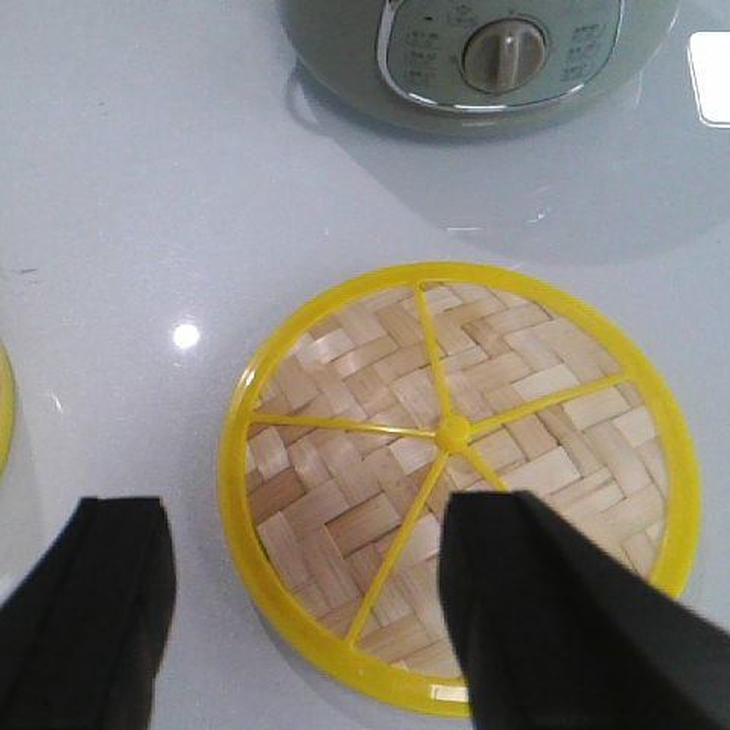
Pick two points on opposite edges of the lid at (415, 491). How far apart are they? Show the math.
Physical size ~ 22.0 cm
Edge pixels: (248, 588), (643, 360)
Size in pixels = sqrt((643 - 248)**2 + (588 - 360)**2) = 456 px
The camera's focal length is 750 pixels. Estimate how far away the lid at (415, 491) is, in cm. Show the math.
Distance from the camera = focal length * physical size / size in pixels = 750 * 22.0 / 456 = 36.2 cm
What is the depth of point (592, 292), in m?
0.416
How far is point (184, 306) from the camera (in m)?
0.430
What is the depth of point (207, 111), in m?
0.500
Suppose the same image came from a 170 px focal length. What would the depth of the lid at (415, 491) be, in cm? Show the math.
Distance from the camera = focal length * physical size / size in pixels = 170 * 22.0 / 456 = 8.2 cm
